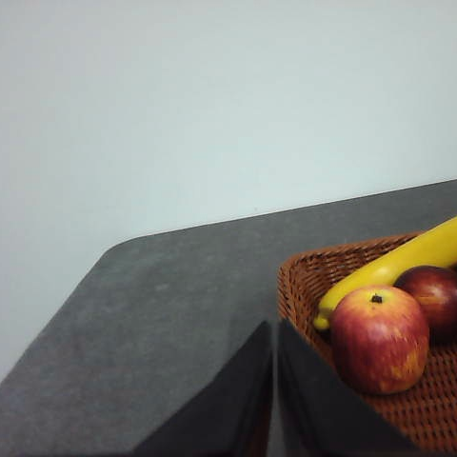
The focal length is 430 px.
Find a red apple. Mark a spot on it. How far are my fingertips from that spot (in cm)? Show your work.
Where the fingertips would meet: at (279, 332), depth ≈ 12.3 cm
Red apple: at (379, 337), depth ≈ 28.8 cm
Forward = object depth − fingertip depth = 28.8 − 12.3 = 16.5 cm
Right of the fingertips ≈ 6.8 cm
Down from the fingertips ≈ 4.3 cm
Distance = √(forward² + right² + down²) = √(16.5² + 6.8² + 4.3²) = 18.4 cm
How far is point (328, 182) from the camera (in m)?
0.735
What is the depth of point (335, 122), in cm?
69.6
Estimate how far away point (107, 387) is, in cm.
39.3
